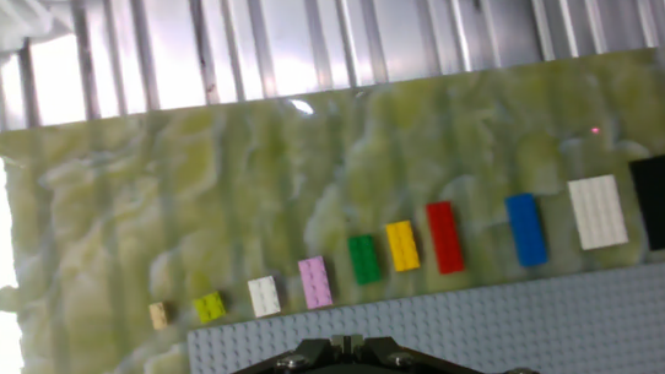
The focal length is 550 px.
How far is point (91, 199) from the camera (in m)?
0.37
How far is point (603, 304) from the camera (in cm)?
38.3
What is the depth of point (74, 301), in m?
0.36
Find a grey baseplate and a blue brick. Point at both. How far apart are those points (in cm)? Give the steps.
Grey baseplate: pixel (631, 332), depth ≈ 38.2 cm
Blue brick: pixel (522, 210), depth ≈ 37.8 cm
Difference across the image ≈ 11.3 cm
Depth difference = 38.2 − 37.8 = 0.4 cm
Total distance = √(difference across the image² + depth difference²) = √(11.3² + 0.4²) = 11.3 cm
